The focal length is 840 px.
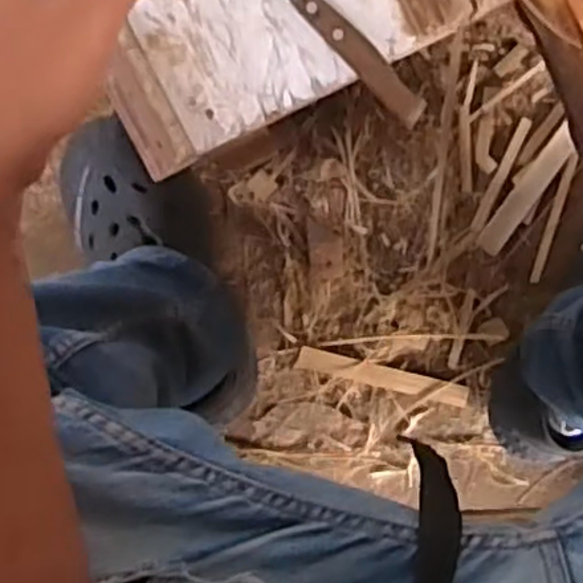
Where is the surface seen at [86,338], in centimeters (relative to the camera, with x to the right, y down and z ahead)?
(-11.9, 2.8, 50.9)

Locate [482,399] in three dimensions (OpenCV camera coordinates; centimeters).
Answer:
(18.3, 10.3, 78.7)

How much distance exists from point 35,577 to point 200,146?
0.861 ft

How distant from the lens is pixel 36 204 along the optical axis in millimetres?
807

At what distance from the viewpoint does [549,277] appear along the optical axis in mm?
774

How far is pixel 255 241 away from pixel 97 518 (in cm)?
45.6

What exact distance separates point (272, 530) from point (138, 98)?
247 mm

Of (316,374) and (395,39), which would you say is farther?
(316,374)

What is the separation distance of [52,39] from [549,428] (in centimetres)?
54.8

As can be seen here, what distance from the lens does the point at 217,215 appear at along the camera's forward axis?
30.91 inches

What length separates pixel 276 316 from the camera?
2.605 ft

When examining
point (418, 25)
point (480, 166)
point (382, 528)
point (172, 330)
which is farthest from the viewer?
point (480, 166)

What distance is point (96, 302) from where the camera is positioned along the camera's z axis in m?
0.56

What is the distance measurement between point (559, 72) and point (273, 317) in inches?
15.67

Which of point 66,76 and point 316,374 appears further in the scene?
point 316,374

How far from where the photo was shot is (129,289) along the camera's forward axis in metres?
0.59

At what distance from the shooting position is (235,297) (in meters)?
0.75

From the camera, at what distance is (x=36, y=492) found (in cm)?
30.9

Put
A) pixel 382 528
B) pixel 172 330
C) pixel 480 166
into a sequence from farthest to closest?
1. pixel 480 166
2. pixel 172 330
3. pixel 382 528

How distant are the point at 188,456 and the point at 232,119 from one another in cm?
19.5

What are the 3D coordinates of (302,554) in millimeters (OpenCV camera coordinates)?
(5, 127, 402)

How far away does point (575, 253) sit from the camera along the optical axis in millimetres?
768

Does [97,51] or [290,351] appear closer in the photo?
[97,51]
